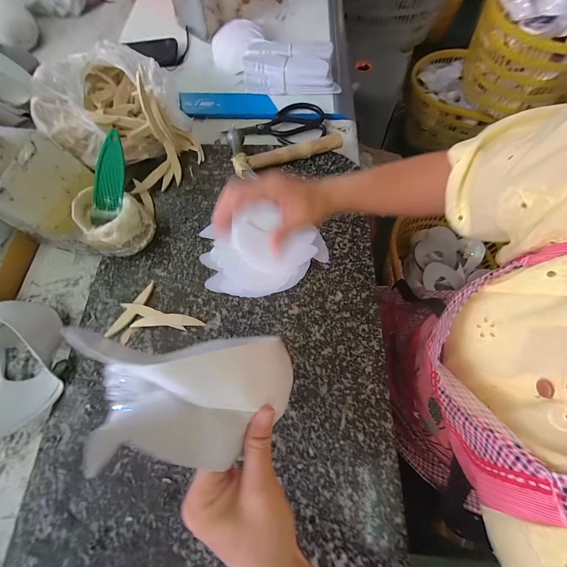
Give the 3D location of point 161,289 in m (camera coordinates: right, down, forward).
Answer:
(-0.165, 0.008, 0.346)

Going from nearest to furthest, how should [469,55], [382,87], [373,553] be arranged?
[373,553] < [469,55] < [382,87]

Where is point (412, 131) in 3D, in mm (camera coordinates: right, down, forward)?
(643, -758, 1278)

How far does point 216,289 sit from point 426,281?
917mm

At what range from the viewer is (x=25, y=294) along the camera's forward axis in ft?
1.204

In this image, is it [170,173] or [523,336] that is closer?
[523,336]

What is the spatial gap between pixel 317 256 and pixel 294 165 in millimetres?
174

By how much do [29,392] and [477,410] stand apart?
1.508ft

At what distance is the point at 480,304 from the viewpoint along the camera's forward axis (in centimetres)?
22.0

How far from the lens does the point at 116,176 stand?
0.324 meters

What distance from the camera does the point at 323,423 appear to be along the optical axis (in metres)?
0.286

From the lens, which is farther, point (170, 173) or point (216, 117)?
point (216, 117)

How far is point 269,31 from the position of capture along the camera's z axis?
22.38 inches

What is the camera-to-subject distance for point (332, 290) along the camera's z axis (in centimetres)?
34.5

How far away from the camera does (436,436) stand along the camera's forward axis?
0.326 meters

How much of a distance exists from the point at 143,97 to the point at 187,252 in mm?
223

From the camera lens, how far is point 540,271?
0.590 feet

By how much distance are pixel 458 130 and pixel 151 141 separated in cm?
138.6

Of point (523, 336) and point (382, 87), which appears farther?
point (382, 87)

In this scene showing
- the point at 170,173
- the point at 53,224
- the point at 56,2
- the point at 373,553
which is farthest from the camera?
the point at 56,2

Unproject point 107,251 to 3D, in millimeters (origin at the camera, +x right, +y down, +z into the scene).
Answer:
(-239, -44, 349)

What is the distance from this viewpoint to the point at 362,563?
0.788 ft

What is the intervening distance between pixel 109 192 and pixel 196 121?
264 mm
